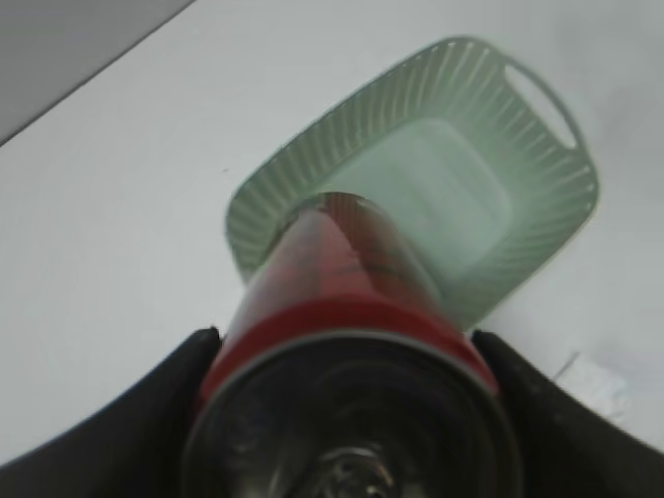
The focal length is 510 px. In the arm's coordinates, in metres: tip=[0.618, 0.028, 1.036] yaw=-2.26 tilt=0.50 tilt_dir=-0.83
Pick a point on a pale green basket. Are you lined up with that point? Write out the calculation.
Pale green basket: pixel (540, 145)
Where the gripper would land: (344, 372)
Gap right in the image ≈ 0.161 m
Gap up in the image ≈ 0.133 m
Image right, in the arm's axes = (cos(yaw), sin(yaw)) = (cos(-2.26), sin(-2.26)) = (-0.636, -0.772)
Image up, in the arm's axes = (-sin(yaw), cos(yaw)) = (0.772, -0.636)
Move = gap right × image right + gap up × image up = 0.161 × (-0.636, -0.772) + 0.133 × (0.772, -0.636) = (0.000, -0.209) m
New position = tip + move = (0.618, 0.028) + (0.000, -0.209) = (0.618, -0.181) m
Distance to move = √(0.000² + (-0.209)²) = 0.209 m
Lined up (within 0.02 m)? 0.209 ≥ 0.02, so no
